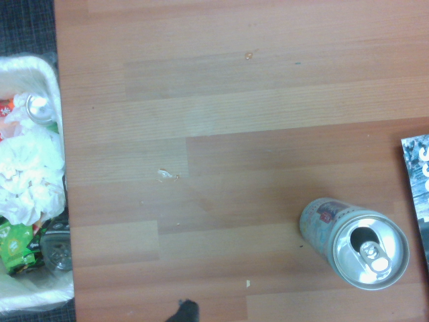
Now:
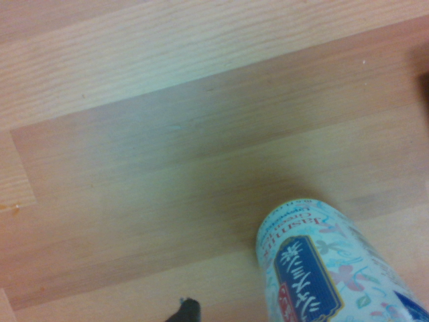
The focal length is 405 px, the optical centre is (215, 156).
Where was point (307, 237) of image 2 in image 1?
[333, 202]
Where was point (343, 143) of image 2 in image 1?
[353, 174]
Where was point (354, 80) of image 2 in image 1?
[362, 143]
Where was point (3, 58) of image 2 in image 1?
[192, 102]
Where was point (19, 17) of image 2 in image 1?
[205, 84]
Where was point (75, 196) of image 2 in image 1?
[209, 176]
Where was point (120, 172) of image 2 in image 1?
[235, 168]
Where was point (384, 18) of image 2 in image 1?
[380, 116]
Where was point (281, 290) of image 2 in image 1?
[322, 215]
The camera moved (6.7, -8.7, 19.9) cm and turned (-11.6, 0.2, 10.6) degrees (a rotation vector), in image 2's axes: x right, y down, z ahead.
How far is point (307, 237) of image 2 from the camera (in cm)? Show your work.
Match in image 1: (333, 202)
Lens distortion: small
Corrected for the turn = (333, 202) rotated by (11.6, -0.2, -10.6) degrees = (331, 98)
Parallax in y = 98 - 237 = -139 px
Pixels from centre = 98 - 156 = -58 px
Depth = (focal length * move down - pixels from centre * move ahead) / parallax = (405 * (-8.7) - (-58) * 19.9) / (-139) = (-3523.5 - (-1154.2)) / (-139) = -2369.3 / (-139) = 17.0 cm
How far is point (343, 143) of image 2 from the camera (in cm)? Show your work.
Match in image 1: (353, 174)
Lens distortion: small
Corrected for the turn = (353, 174) rotated by (11.6, -0.2, -10.6) degrees = (347, 66)
Parallax in y = 66 - 143 = -77 px
Pixels from centre = 66 - 156 = -90 px
Depth = (focal length * move down - pixels from centre * move ahead) / parallax = (405 * (-8.7) - (-90) * 19.9) / (-77) = (-3523.5 - (-1791)) / (-77) = -1732.5 / (-77) = 22.5 cm
